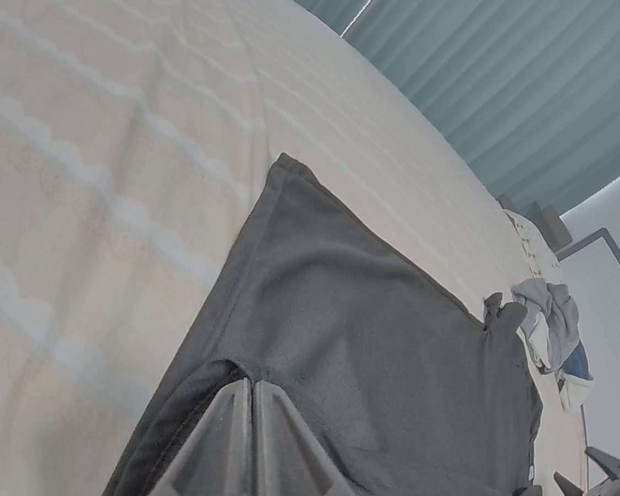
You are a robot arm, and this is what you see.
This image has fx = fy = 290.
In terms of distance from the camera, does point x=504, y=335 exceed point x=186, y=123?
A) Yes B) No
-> A
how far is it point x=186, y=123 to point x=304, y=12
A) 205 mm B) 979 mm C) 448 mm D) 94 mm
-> B
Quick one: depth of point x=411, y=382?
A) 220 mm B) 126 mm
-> A
